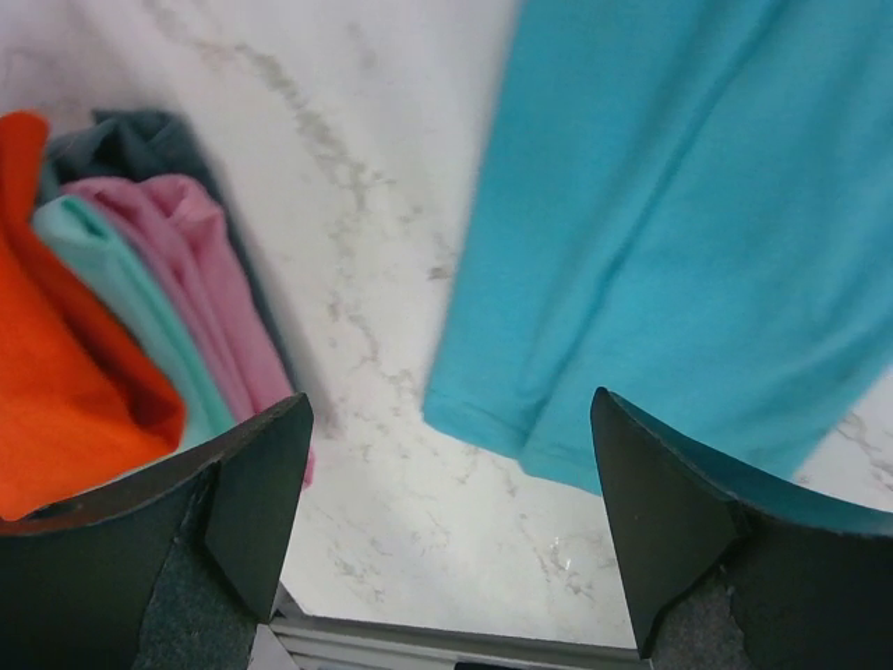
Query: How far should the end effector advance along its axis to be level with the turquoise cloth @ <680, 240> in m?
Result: Along the tool axis, the turquoise cloth @ <680, 240> sits beyond the tool tip by 0.084 m.
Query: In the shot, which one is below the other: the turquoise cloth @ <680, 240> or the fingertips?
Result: In the shot, the fingertips are below the turquoise cloth @ <680, 240>.
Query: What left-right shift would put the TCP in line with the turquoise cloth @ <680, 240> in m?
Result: To be in line with the turquoise cloth @ <680, 240>, the fingertips should slide 0.090 m to the right.
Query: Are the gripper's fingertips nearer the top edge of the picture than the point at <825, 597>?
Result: Yes.
